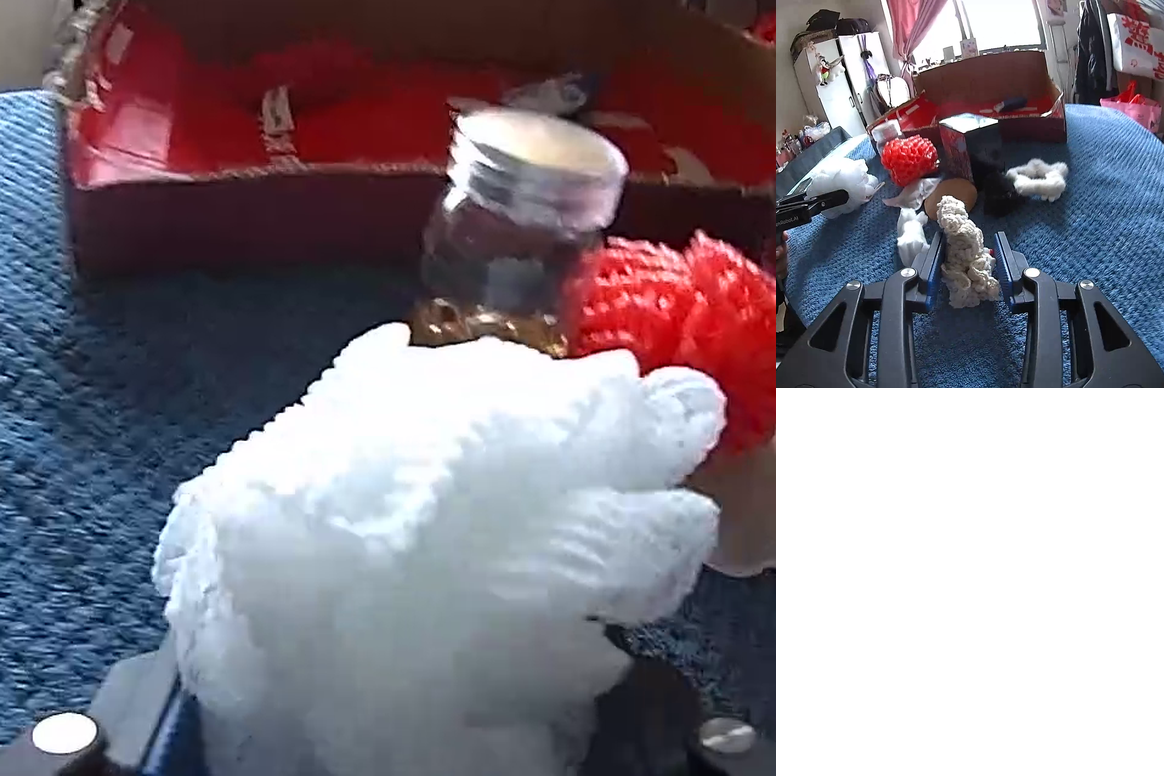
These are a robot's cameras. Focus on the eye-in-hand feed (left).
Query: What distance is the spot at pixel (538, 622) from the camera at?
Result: 8 centimetres
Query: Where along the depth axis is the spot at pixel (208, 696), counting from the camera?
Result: 9 centimetres
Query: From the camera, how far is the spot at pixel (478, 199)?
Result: 16 centimetres
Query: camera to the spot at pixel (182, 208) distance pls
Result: 21 centimetres
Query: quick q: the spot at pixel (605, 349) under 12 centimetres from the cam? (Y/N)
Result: N
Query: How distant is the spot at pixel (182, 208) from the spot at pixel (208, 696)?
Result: 16 centimetres
